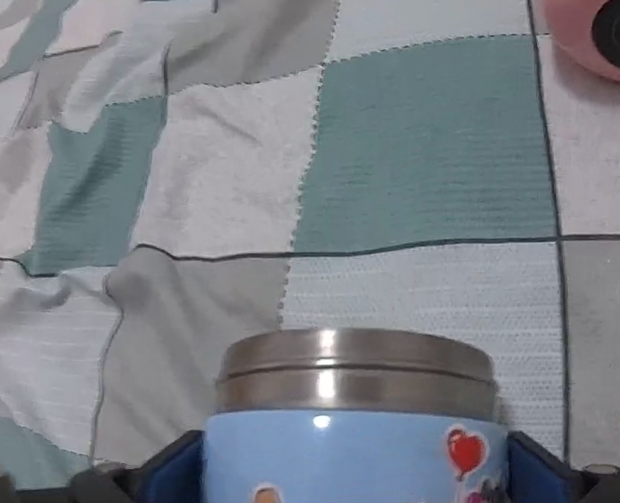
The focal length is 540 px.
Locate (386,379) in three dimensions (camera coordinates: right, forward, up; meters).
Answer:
(0.015, 0.105, -0.025)

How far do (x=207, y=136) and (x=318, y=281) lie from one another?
0.109 meters

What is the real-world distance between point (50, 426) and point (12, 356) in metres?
0.052

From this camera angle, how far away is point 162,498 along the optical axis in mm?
107

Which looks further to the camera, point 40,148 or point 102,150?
point 40,148

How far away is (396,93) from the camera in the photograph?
9.04 inches

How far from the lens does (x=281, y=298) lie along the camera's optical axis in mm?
210

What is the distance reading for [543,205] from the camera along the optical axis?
0.592 feet

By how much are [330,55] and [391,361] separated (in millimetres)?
192

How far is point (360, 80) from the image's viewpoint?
0.242m

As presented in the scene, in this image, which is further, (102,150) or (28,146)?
(28,146)

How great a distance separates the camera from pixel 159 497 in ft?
0.347

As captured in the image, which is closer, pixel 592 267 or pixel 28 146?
pixel 592 267

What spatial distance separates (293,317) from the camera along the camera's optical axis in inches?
8.02

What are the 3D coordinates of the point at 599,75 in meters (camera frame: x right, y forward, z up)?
(0.113, 0.188, 0.074)

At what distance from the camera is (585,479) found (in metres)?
0.088

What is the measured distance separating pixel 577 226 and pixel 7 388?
274 millimetres
